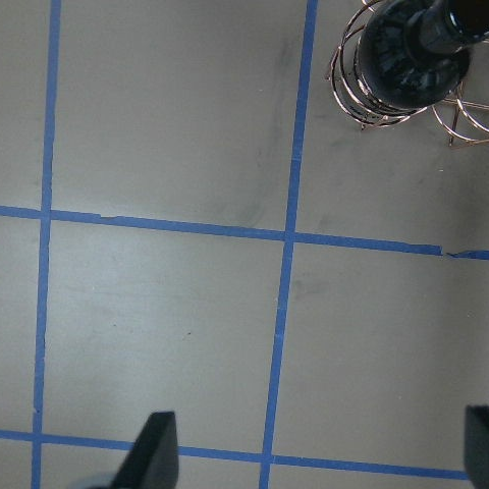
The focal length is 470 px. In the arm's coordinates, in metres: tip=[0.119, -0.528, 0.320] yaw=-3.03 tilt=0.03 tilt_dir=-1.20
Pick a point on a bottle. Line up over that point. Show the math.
Bottle: pixel (415, 41)
Spot straight below the gripper: (298, 282)
Error right in the picture ~ 0.063 m
Error up in the picture ~ 0.164 m
Picture right, in the arm's axes = (cos(yaw), sin(yaw)) = (cos(-3.03), sin(-3.03)) = (-0.994, -0.111)
Picture up, in the arm's axes = (-sin(yaw), cos(yaw)) = (0.111, -0.994)
Move = error right * picture right + error up * picture up = 0.063 * (-0.994, -0.111) + 0.164 * (0.111, -0.994) = (-0.044, -0.170) m
Goal = tip + move = (0.119, -0.528) + (-0.044, -0.170) = (0.075, -0.698) m
Distance to move = sqrt((-0.044)**2 + (-0.170)**2) = 0.176 m
Lined up to begin with (within 0.02 m)? 0.176 >= 0.02, so no
